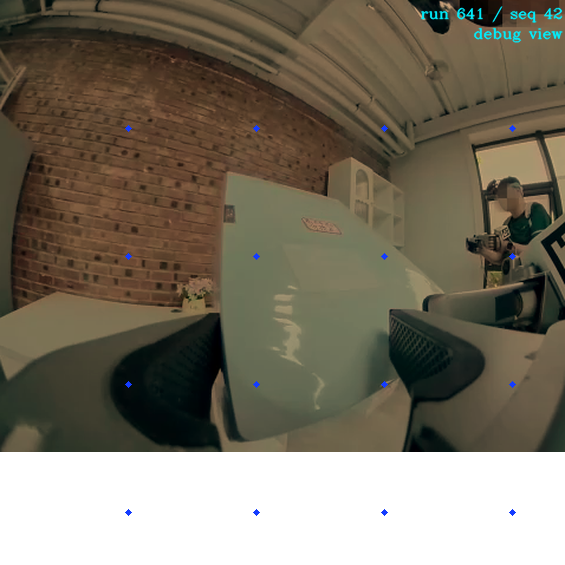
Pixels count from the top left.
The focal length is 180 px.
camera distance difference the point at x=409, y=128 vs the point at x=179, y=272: 0.877 m
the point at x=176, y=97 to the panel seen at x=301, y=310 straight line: 1.444 m
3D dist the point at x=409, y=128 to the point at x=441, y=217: 1.251 m
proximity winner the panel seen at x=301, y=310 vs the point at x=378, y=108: the panel seen at x=301, y=310
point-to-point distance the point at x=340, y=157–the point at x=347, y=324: 1.870 m
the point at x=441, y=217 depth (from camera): 1.469 m
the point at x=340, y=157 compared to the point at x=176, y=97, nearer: the point at x=176, y=97
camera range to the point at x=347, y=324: 0.099 m
